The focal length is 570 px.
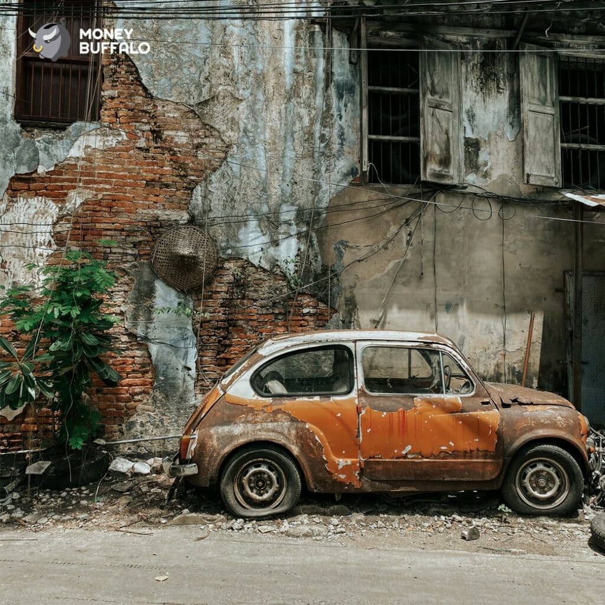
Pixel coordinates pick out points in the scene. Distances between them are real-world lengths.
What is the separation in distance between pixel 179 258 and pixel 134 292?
746 millimetres

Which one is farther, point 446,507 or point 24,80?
point 24,80

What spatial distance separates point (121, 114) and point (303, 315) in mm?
3556

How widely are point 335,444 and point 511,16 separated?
661 cm

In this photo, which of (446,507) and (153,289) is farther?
(153,289)

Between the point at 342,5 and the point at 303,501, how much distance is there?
20.8 ft

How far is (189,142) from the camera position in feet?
24.7

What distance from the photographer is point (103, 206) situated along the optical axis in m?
7.29

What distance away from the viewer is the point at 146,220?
291 inches

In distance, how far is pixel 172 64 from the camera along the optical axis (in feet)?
24.6

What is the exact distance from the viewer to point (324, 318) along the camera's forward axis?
7.66 meters

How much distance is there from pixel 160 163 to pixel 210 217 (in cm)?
95

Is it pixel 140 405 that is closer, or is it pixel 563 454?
pixel 563 454

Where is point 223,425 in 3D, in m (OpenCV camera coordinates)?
(-0.70, 1.08, 5.01)

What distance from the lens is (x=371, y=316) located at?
7.73 m

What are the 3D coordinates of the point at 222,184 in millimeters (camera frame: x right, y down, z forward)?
(-1069, -1574, 7586)

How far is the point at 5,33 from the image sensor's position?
7293 millimetres

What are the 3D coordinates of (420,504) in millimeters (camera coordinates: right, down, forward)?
(1114, 1912, 5367)

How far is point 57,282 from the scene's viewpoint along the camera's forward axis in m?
6.07

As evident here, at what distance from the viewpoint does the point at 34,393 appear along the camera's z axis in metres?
5.88

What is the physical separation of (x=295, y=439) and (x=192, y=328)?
290cm
